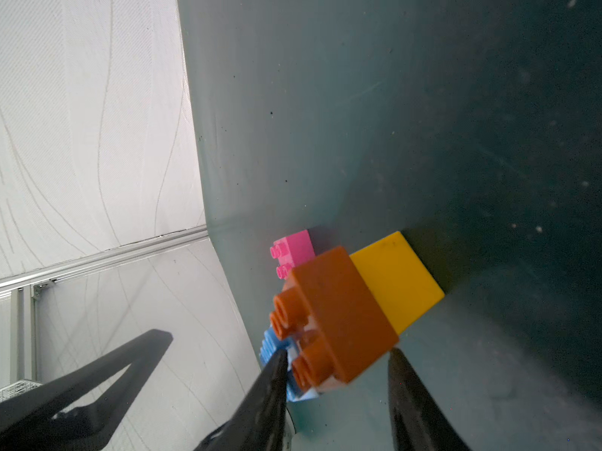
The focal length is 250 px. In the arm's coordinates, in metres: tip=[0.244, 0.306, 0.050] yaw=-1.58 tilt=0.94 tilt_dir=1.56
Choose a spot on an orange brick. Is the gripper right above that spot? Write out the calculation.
Orange brick: at (336, 312)
Where the gripper would land: (332, 365)
Gap right in the picture ≈ 0.002 m
Gap up in the picture ≈ 0.025 m
Picture right, in the arm's axes = (cos(yaw), sin(yaw)) = (cos(-1.58), sin(-1.58)) = (-0.009, -1.000)
Picture up, in the arm's axes = (-sin(yaw), cos(yaw)) = (1.000, -0.009)
Move = gap right × picture right + gap up × picture up = 0.002 × (-0.009, -1.000) + 0.025 × (1.000, -0.009) = (0.025, -0.002) m
New position = tip + move = (0.244, 0.306) + (0.025, -0.002) = (0.269, 0.304) m
Distance to move = √(0.025² + (-0.002)²) = 0.025 m
Lined up (within 0.02 m)? 0.025 ≥ 0.02, so no
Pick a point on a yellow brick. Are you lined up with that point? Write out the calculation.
Yellow brick: at (394, 281)
Where the gripper would land: (332, 365)
Gap right in the picture ≈ 0.001 m
Gap up in the picture ≈ 0.023 m
Picture right, in the arm's axes = (cos(yaw), sin(yaw)) = (cos(-1.58), sin(-1.58)) = (-0.009, -1.000)
Picture up, in the arm's axes = (-sin(yaw), cos(yaw)) = (1.000, -0.009)
Move = gap right × picture right + gap up × picture up = 0.001 × (-0.009, -1.000) + 0.023 × (1.000, -0.009) = (0.023, -0.001) m
New position = tip + move = (0.244, 0.306) + (0.023, -0.001) = (0.267, 0.305) m
Distance to move = √(0.023² + (-0.001)²) = 0.023 m
Lined up (within 0.02 m)? 0.023 ≥ 0.02, so no
